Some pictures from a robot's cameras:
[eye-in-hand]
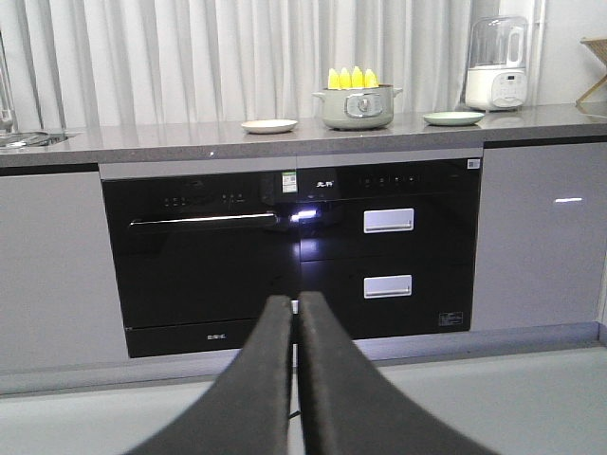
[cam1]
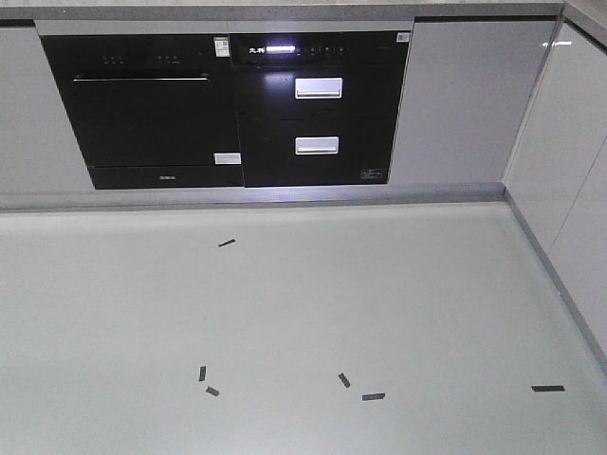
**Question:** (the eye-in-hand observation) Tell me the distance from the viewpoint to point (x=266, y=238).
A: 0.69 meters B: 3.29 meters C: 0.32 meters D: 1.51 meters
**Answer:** D: 1.51 meters

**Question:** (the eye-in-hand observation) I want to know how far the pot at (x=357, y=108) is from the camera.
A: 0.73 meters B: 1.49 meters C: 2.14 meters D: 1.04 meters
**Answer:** B: 1.49 meters

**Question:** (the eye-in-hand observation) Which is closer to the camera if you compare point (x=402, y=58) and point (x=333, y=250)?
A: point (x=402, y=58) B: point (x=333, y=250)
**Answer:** B: point (x=333, y=250)

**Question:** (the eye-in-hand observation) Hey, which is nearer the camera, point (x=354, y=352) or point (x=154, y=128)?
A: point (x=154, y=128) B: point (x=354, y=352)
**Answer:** B: point (x=354, y=352)

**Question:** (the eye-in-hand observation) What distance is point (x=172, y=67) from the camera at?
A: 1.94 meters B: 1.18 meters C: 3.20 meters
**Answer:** A: 1.94 meters

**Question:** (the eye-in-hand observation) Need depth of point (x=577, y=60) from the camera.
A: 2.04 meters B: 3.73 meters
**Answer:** A: 2.04 meters

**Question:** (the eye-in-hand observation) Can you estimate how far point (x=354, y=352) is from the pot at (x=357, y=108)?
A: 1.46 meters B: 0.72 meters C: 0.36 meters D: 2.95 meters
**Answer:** A: 1.46 meters

